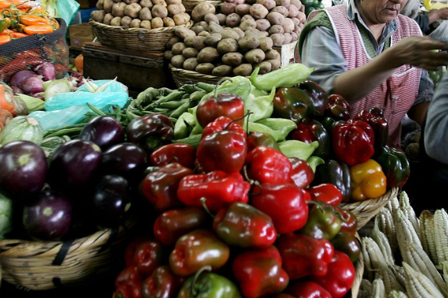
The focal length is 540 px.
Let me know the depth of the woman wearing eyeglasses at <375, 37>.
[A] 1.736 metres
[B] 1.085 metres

[A] 1.736 metres

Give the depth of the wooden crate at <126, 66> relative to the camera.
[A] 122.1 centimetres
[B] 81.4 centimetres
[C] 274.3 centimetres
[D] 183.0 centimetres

[C] 274.3 centimetres

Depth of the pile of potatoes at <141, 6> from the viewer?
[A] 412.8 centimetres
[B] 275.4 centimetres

[B] 275.4 centimetres

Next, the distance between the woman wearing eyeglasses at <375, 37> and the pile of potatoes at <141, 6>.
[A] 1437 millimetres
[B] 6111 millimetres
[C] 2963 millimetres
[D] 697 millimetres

[A] 1437 millimetres

